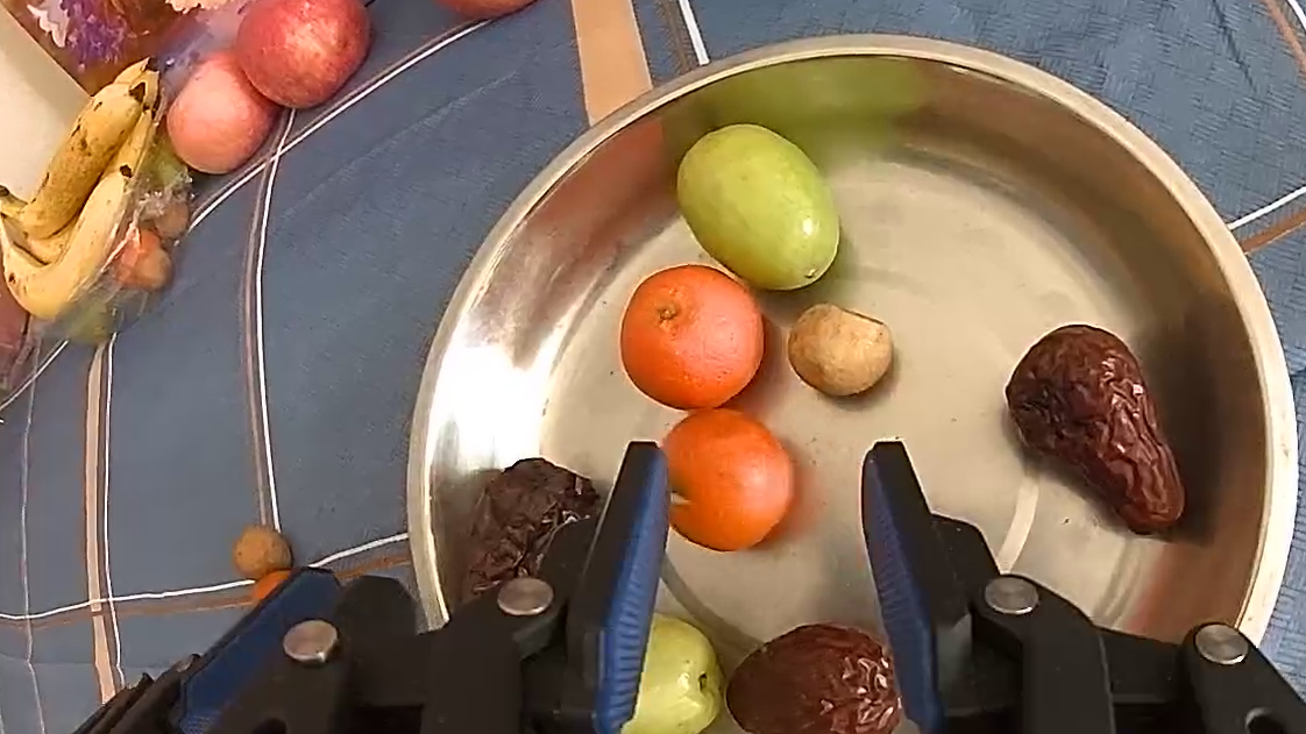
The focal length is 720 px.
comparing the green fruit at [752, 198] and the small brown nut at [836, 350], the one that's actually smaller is the small brown nut.
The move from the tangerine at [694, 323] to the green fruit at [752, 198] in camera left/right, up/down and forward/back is 0.6 inches to the right, 1.3 inches up and 0.2 inches forward.
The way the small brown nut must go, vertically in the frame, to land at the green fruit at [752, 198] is up.
